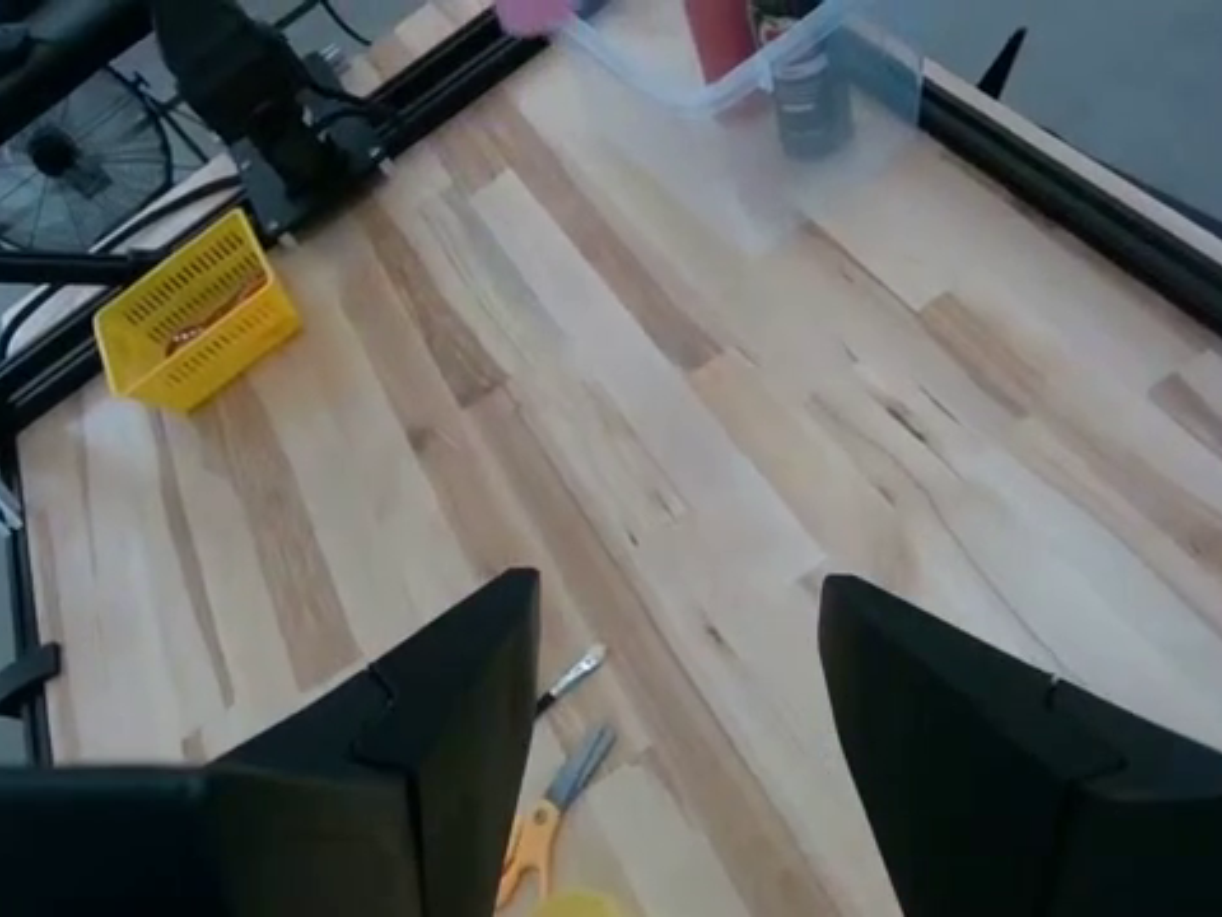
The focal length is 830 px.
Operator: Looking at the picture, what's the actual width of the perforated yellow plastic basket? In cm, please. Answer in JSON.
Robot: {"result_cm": 16.4}
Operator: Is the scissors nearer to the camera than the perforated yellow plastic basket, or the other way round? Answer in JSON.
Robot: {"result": "scissors"}
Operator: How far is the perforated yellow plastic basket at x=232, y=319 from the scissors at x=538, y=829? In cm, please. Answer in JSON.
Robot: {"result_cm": 44.1}
